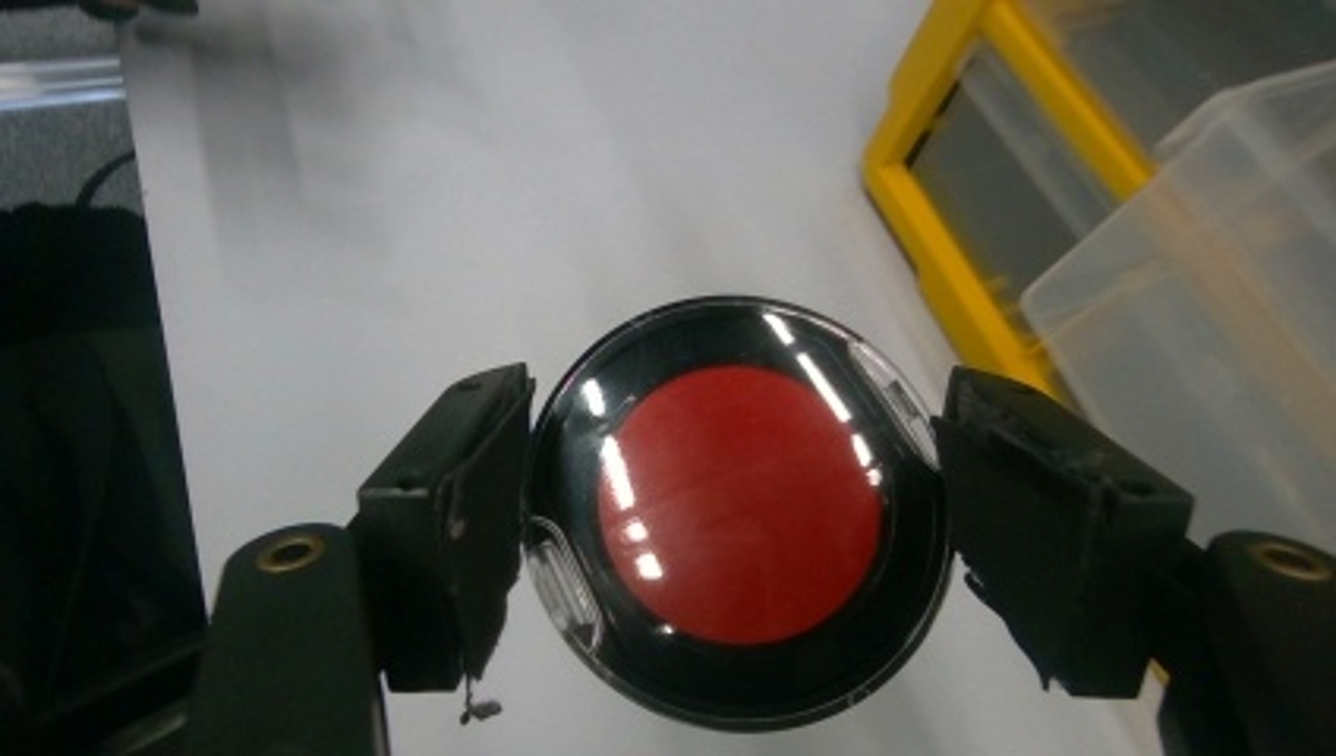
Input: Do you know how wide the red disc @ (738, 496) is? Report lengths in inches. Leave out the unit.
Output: 1.4
